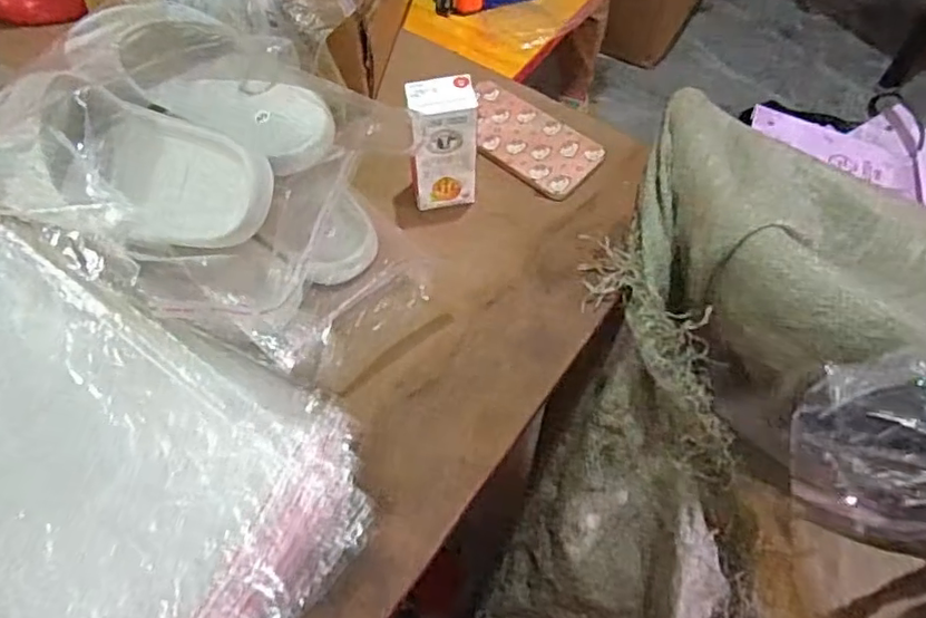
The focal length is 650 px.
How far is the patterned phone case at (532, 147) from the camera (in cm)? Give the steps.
Opposite edges: (475, 85), (601, 163)
Actual span ≈ 15.1 cm
Span in pixels = √((601 − 475)² + (163 − 85)²) = 148 px
Depth = focal length × actual span ÷ span in pixels = 650 × 15.1 ÷ 148 = 66.3 cm
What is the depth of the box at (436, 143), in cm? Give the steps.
Opposite edges: (438, 77), (452, 207)
Actual span ≈ 11.5 cm
Span in pixels = √((452 − 438)² + (207 − 77)²) = 131 px
Depth = focal length × actual span ÷ span in pixels = 650 × 11.5 ÷ 131 = 57.1 cm
